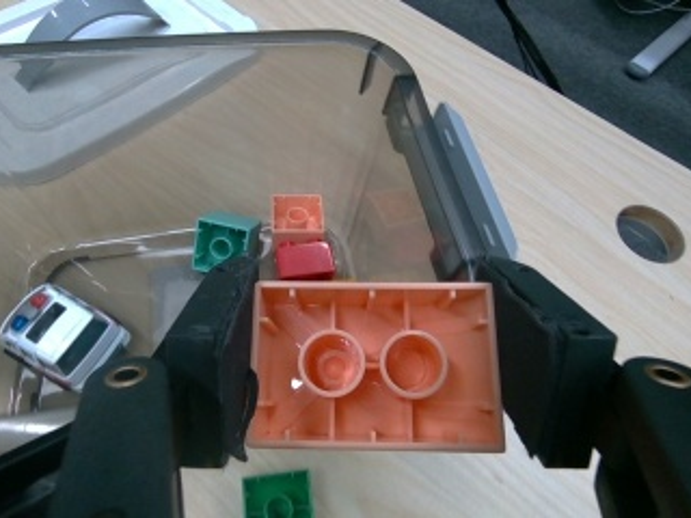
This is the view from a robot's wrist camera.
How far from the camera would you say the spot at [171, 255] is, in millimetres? About 290 millimetres.
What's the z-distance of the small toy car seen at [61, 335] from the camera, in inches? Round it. Its depth is about 9 inches.
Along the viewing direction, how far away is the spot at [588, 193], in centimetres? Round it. About 36 centimetres from the camera.
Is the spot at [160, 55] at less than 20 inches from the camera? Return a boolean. True
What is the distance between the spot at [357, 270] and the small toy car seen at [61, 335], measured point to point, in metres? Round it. ~0.16 metres
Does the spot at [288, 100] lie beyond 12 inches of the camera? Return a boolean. False
